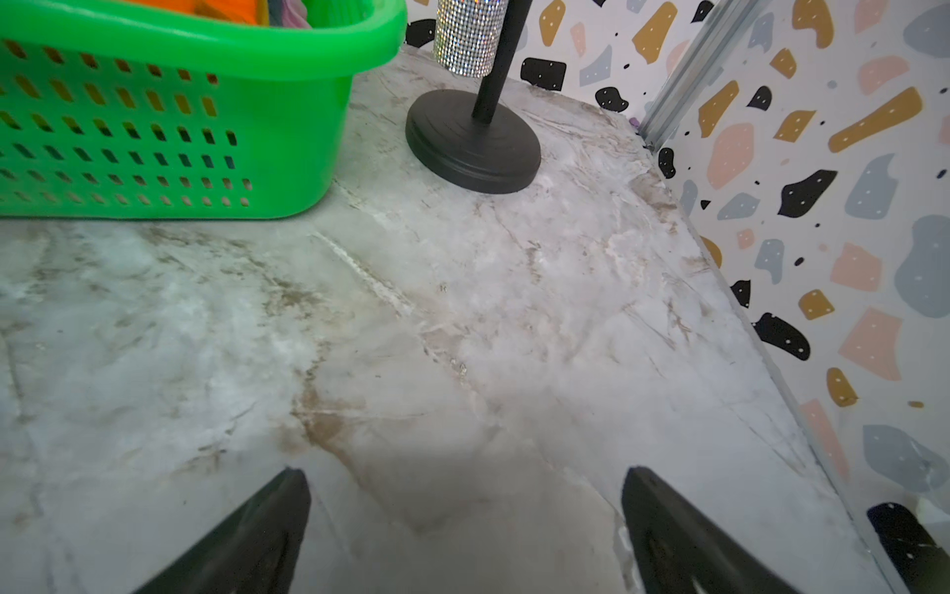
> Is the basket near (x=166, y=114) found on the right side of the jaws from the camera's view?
No
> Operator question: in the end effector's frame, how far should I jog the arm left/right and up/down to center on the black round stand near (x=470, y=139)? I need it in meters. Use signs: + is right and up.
[-0.001, 0.074]
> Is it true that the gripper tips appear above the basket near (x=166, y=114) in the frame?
No
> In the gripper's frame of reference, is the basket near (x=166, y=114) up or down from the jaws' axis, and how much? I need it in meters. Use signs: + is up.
0.089
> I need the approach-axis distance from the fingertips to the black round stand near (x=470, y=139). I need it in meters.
0.205
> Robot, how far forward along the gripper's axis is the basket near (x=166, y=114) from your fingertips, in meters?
0.063
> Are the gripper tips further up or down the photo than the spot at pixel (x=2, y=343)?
Down
